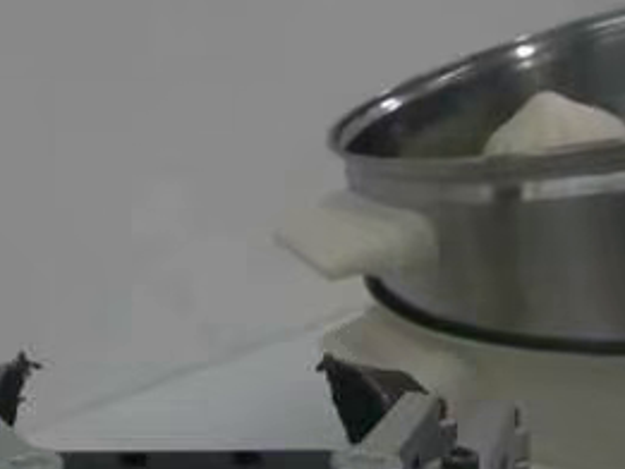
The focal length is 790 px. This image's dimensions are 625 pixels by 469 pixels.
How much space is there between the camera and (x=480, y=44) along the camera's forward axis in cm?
73.5

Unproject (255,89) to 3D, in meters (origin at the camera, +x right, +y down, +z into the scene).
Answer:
(-0.051, -0.124, 0.679)

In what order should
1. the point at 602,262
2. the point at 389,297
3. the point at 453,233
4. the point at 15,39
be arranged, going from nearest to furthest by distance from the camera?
the point at 602,262
the point at 453,233
the point at 389,297
the point at 15,39

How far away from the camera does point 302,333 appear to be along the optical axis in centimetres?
72.8

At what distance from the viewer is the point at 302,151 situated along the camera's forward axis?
707 millimetres

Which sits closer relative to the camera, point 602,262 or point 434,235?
point 602,262

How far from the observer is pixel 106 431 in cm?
64.4

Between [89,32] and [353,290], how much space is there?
334mm

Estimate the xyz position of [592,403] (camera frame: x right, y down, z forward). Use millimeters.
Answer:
(96, 59, 312)

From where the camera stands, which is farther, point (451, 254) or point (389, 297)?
point (389, 297)

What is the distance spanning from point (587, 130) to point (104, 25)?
0.38 m

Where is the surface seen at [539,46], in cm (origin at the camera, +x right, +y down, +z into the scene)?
(12.9, -11.1, 49.5)

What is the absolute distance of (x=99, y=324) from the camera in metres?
0.69

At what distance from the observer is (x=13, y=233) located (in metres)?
0.64

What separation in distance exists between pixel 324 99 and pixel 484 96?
0.24 meters

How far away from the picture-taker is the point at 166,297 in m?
0.70

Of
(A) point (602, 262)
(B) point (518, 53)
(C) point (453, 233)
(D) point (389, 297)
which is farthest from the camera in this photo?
(B) point (518, 53)

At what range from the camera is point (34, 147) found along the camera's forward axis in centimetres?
62.8

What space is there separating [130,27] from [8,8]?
0.10 m

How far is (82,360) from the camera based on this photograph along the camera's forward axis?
27.11 inches

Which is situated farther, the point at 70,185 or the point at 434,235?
the point at 70,185

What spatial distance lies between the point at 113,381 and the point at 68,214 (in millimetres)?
162

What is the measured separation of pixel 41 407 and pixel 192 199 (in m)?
0.23
